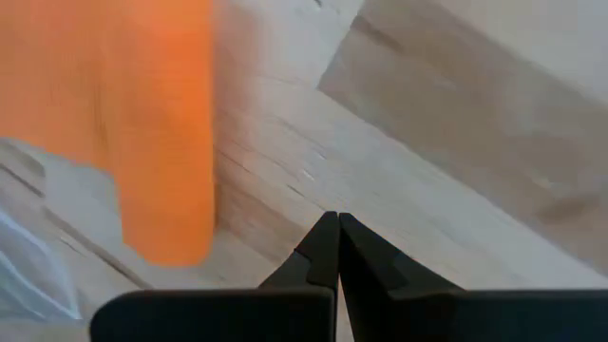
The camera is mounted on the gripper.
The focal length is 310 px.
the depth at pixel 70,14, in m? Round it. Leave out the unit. 0.14
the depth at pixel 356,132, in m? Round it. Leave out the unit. 0.12
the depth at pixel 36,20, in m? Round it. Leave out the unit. 0.15
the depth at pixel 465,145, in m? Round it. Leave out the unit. 0.11
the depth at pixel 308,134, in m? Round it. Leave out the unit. 0.12
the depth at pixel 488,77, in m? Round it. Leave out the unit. 0.10
